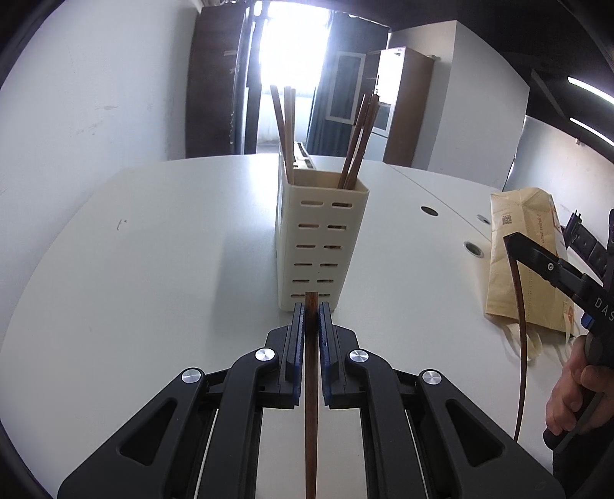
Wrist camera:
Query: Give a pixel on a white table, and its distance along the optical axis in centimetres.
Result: (153, 268), 30.8 cm
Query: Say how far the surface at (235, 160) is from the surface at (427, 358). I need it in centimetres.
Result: 81.3 cm
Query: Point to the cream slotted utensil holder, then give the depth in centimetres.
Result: (321, 245), 23.0 cm
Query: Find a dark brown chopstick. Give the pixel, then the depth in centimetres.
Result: (311, 402), 10.3 cm
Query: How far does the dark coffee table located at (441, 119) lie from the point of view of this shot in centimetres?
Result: I'd need a view that shows the dark coffee table, and this one doesn't.
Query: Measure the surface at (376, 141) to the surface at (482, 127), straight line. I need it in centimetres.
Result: 131.6 cm
